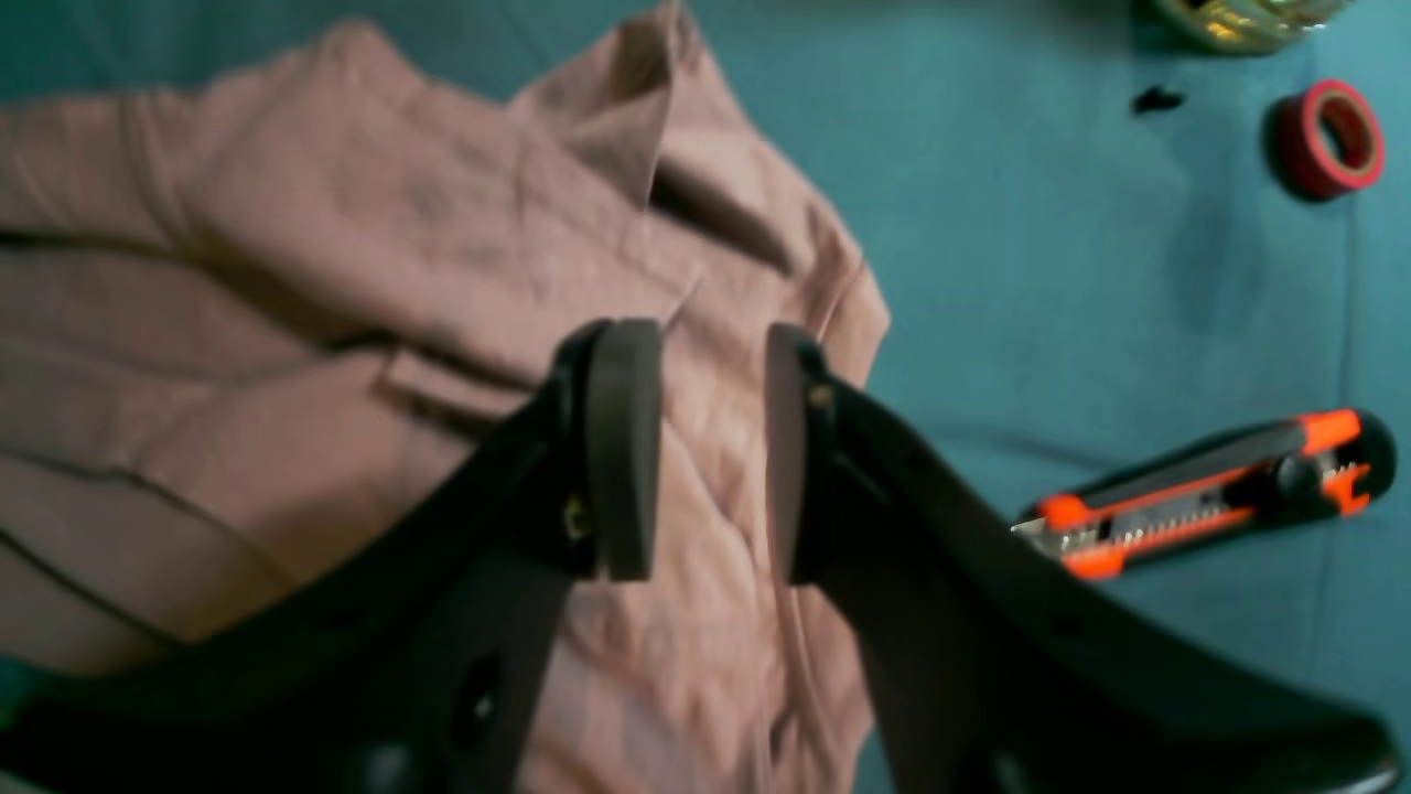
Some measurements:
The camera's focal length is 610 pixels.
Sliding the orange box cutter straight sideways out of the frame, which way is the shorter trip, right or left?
right
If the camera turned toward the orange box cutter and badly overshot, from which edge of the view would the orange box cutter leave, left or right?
left
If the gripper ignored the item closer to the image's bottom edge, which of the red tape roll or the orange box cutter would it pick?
the red tape roll
